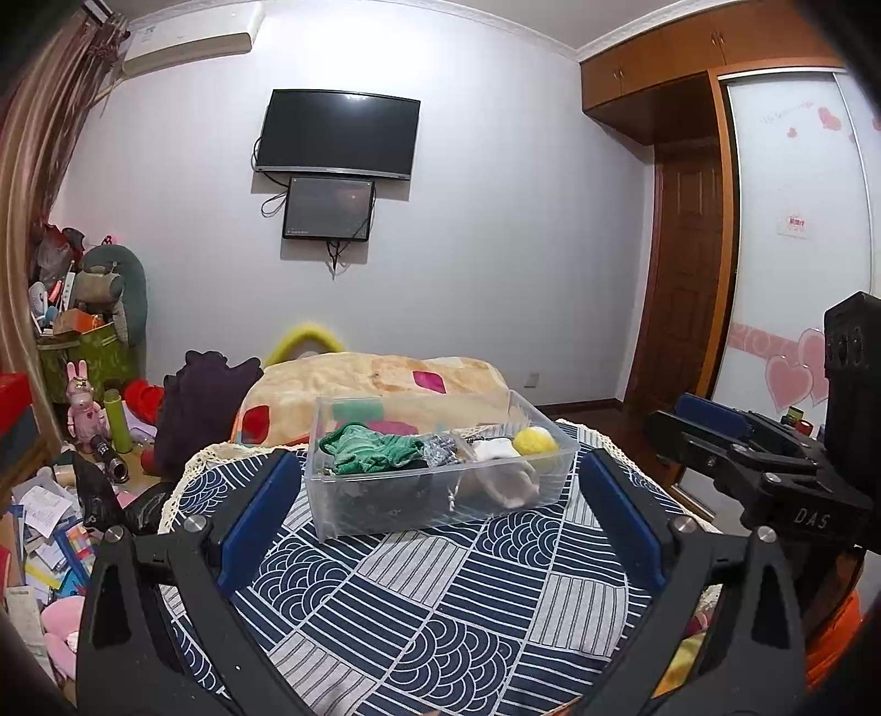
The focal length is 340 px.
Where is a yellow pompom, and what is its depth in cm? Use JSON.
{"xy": [534, 439], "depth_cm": 32.5}
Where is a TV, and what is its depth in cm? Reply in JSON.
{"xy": [338, 131], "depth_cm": 124.2}
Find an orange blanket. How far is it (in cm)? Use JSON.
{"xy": [379, 385], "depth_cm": 80.6}
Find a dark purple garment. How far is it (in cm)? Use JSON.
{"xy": [203, 396], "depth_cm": 63.7}
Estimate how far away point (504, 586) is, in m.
0.223
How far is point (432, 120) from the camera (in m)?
1.415
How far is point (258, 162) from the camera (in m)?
1.171
